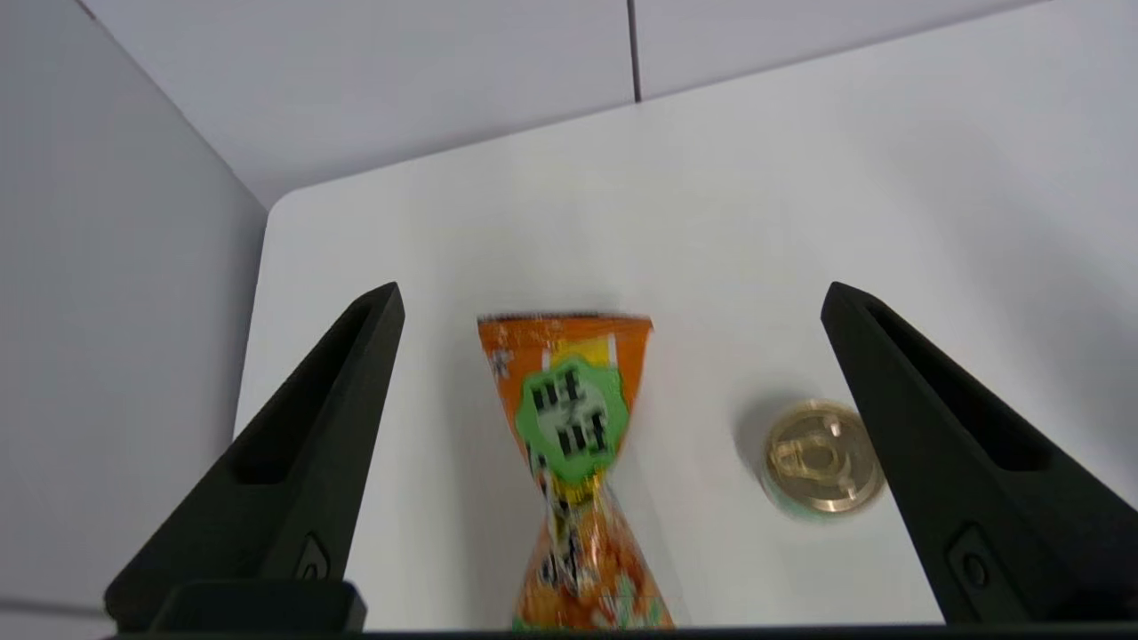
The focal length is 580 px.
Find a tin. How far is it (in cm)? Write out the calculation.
Pixel: (821, 457)
Opposite edges: (792, 407), (837, 515)
Size in pixels = sqrt((837 - 792)^2 + (515 - 407)^2) = 117 px
Physical size ≈ 6.2 cm
Depth = focal length * physical size / size in pixels = 580 * 6.2 / 117 = 30.7 cm
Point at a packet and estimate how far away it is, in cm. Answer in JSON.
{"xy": [573, 452], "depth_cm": 29.8}
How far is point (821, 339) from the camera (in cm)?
39.1
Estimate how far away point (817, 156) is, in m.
0.479
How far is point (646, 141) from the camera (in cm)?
51.9
